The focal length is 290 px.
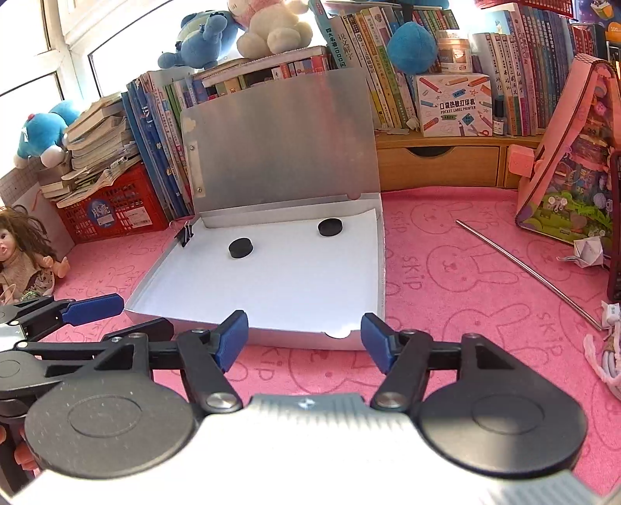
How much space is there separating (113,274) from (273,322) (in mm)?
349

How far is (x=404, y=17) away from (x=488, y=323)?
42.7 cm

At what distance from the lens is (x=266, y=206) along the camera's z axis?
1.405 ft

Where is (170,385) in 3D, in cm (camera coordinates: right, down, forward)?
(-13.4, 13.4, 23.7)

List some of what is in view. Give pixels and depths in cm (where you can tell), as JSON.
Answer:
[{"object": "pink toy house", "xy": [575, 155]}, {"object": "doll", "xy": [23, 256]}, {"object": "metal rod", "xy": [528, 268], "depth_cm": 25.4}, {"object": "discs", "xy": [241, 248], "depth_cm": 38.9}]

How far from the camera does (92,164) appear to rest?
40.1cm

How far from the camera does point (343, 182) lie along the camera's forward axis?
405 mm

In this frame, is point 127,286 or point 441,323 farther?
point 127,286

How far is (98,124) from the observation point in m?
0.399

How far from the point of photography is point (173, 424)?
45mm

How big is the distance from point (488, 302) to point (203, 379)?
0.275m

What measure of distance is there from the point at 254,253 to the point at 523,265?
34.2 cm

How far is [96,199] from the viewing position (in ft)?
1.691

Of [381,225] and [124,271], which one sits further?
[124,271]

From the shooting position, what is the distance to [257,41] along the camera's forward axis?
1.249 feet

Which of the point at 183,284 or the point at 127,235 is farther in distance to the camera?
the point at 127,235

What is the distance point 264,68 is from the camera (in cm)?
38.1

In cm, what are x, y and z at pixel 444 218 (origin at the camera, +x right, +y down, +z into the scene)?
(19.0, -4.1, 36.8)
